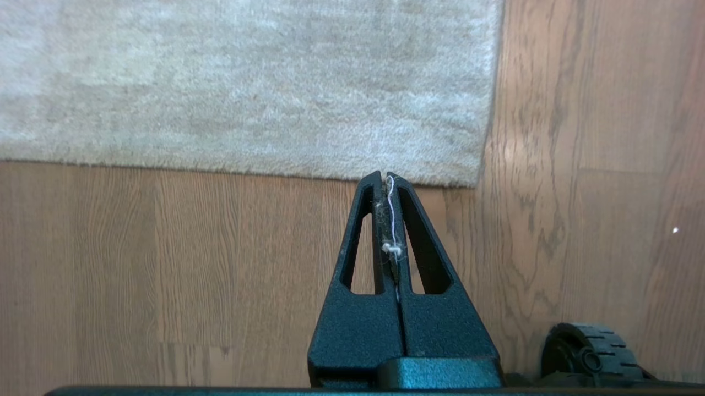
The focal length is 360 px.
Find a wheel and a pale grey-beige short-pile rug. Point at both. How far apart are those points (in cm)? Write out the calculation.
Wheel: at (586, 350), depth ~ 46.7 cm
Pale grey-beige short-pile rug: at (309, 88), depth ~ 52.5 cm
Gap across the image ~ 51.5 cm
Depth gap = 52.5 - 46.7 = 5.8 cm
Straight-line distance = sqrt(gap across the image**2 + depth gap**2) = sqrt(51.5**2 + 5.8**2) = 51.8 cm
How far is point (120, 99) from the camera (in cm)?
53.3
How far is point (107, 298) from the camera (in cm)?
58.1
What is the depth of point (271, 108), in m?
0.529
